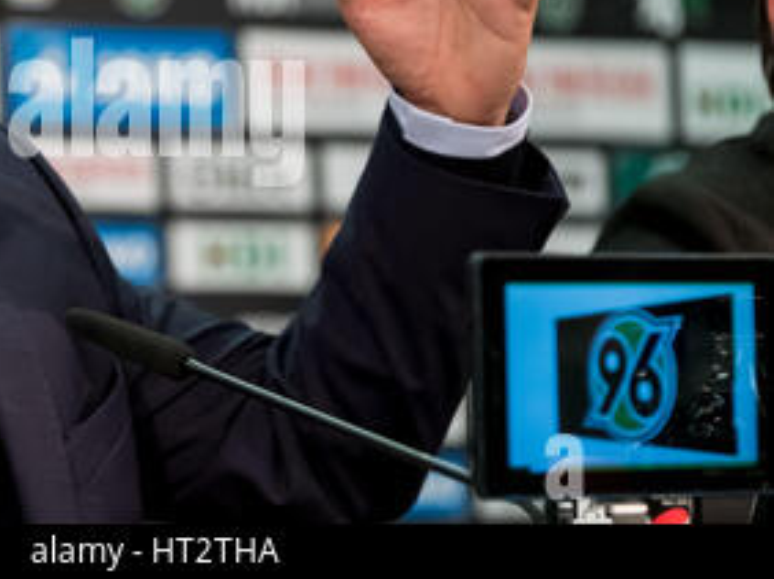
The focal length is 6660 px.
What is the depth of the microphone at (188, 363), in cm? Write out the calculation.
Edge pixels: (65, 320), (458, 465)
Physical size across the view ≈ 19.8 cm
Apparent size = √((458 − 65)² + (465 − 320)²) = 419 px
Distance = focal length × physical size / apparent size = 6660 × 19.8 / 419 = 314.7 cm
